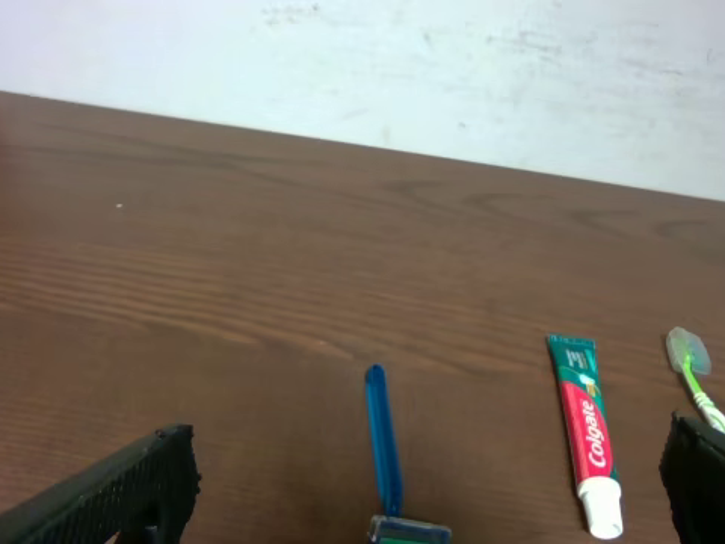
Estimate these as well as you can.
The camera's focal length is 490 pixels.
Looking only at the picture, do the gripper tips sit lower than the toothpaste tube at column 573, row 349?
yes
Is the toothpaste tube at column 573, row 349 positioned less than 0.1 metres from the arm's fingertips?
no
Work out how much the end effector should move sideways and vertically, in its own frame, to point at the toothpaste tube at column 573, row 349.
right 0.106 metres, then down 0.125 metres
